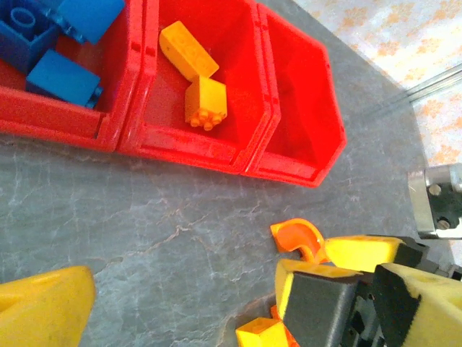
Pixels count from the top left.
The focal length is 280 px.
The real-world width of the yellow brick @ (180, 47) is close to 36 mm.
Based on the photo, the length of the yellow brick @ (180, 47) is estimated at 62 mm.
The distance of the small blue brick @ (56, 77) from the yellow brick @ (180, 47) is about 132 mm.
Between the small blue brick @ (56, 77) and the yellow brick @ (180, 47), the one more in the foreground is the small blue brick.
